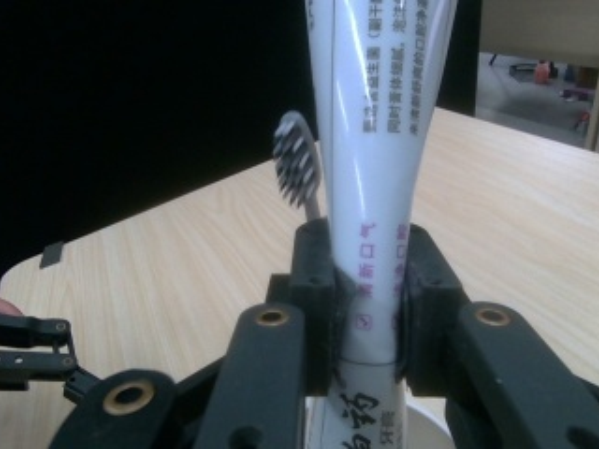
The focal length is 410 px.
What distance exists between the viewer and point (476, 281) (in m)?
0.30

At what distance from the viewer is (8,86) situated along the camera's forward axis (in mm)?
572

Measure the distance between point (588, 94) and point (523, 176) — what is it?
2.14m

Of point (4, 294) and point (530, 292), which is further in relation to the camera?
point (4, 294)

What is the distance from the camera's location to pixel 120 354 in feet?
1.06

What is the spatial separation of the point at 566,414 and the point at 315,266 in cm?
4.5

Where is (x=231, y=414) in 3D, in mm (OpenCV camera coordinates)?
(-8, 23, 50)

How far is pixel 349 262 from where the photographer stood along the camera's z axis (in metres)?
0.08

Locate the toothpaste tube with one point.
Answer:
(369, 188)

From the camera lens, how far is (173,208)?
50.1 cm

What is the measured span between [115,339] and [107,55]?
0.45 meters

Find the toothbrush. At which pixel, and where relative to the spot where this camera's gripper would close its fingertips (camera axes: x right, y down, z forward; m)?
(298, 169), offset (-0.015, -0.025, 0.023)

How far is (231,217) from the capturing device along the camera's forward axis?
1.495 feet

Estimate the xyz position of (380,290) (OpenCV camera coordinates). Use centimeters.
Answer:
(1.6, 1.3, 7.8)

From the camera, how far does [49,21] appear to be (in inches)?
22.11

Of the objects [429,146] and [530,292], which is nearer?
[530,292]

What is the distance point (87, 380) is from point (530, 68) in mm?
3004

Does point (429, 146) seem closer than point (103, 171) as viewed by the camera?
Yes

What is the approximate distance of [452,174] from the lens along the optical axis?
17.01 inches
